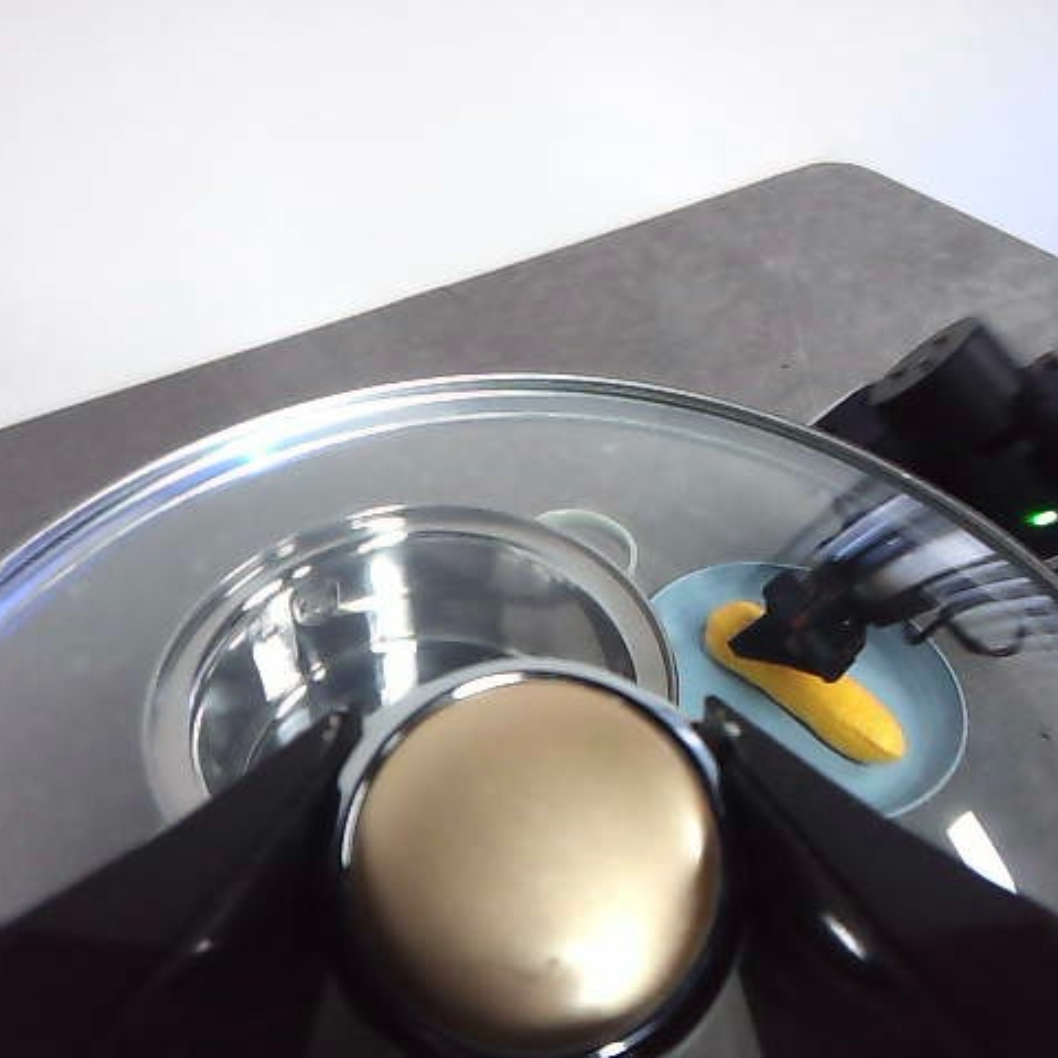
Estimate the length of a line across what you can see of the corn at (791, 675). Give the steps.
True span ≈ 13.7 cm
Edges: (710, 614), (900, 757)
Span in pixels = √((900 − 710)² + (757 − 614)²) = 238 px
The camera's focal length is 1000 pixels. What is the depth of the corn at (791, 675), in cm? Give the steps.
Depth = focal length × true span / span in pixels = 1000 × 13.7 / 238 = 57.6 cm
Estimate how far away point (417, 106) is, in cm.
85.1
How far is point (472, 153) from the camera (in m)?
0.912
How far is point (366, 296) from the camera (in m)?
0.940
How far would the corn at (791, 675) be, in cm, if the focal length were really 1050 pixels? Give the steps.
Depth = focal length × true span / span in pixels = 1050 × 13.7 / 238 = 60.4 cm
